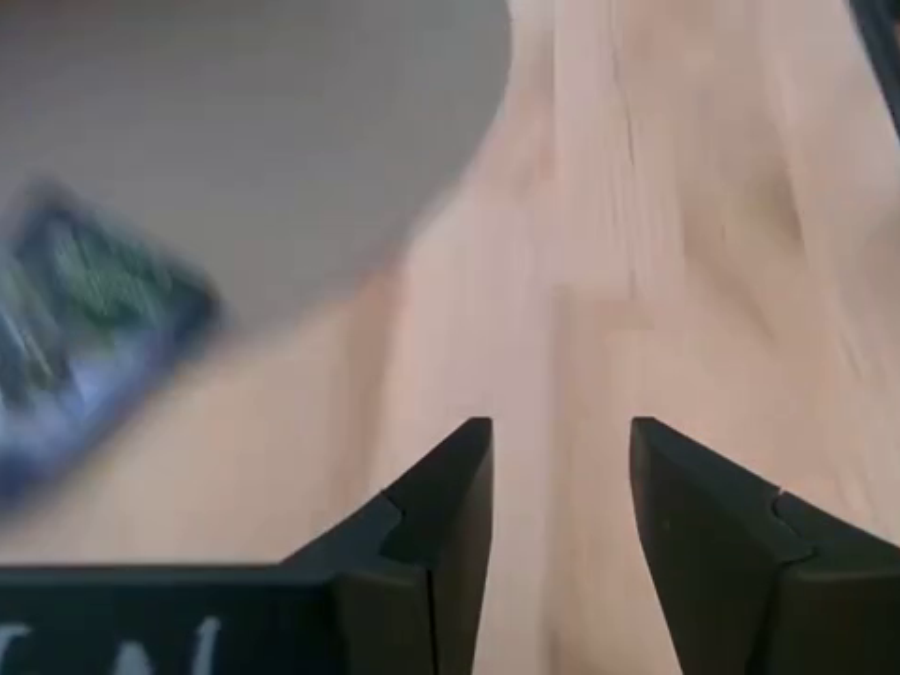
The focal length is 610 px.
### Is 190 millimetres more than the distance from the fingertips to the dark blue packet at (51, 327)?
Yes.

